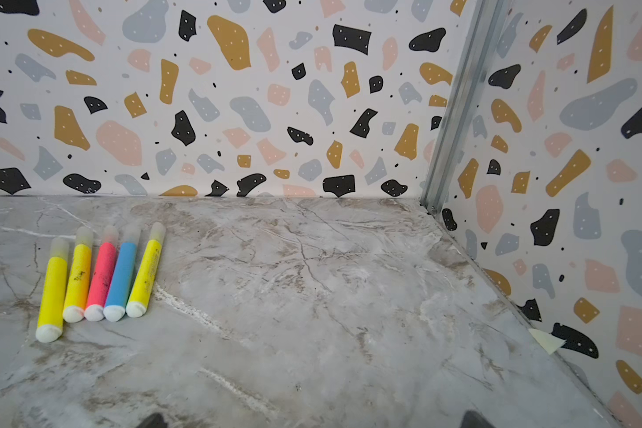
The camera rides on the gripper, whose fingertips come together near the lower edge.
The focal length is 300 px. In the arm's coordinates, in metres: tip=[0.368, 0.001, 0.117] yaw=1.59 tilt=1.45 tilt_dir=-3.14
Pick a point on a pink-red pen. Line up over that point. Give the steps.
Pink-red pen: at (101, 275)
Going straight down, the gripper lands: below the image
Offset right in the image ≈ -0.188 m
Offset up in the image ≈ 0.173 m
Image right, in the arm's axes = (cos(yaw), sin(yaw)) = (cos(1.59), sin(1.59)) = (-0.019, 1.000)
Image up, in the arm's axes = (-sin(yaw), cos(yaw)) = (-1.000, -0.019)
Move = offset right × image right + offset up × image up = -0.188 × (-0.019, 1.000) + 0.173 × (-1.000, -0.019) = (-0.169, -0.191) m
Goal = tip + move = (0.368, 0.001) + (-0.169, -0.191) = (0.199, -0.190) m
Distance to move = √((-0.169)² + (-0.191)²) = 0.255 m
Lined up before moving (within 0.02 m)? 0.255 ≥ 0.02, so no
